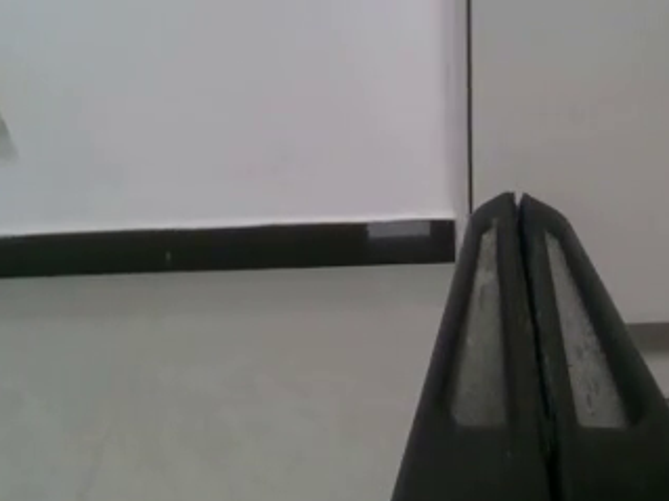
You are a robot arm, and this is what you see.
Question: In this picture, how far from the camera is point column 3, row 325?
A: 110 inches
B: 63 inches
C: 36 inches
D: 20 inches
Answer: C

Question: What's the depth to point column 365, row 432?
A: 29 inches
B: 42 inches
Answer: A

Question: Seen from the camera, which is farther off, point column 284, row 61 or point column 307, row 277?
A: point column 307, row 277
B: point column 284, row 61
Answer: A

Question: Need depth of point column 290, row 275 from the camera.
A: 20 inches
B: 35 inches
Answer: B

Question: I want to know how far point column 17, row 212 is from the camera.
A: 19 inches
B: 36 inches
C: 67 inches
D: 10 inches
Answer: B

Question: How far does the camera sit from point column 32, row 181?
A: 35 inches
B: 57 inches
Answer: A

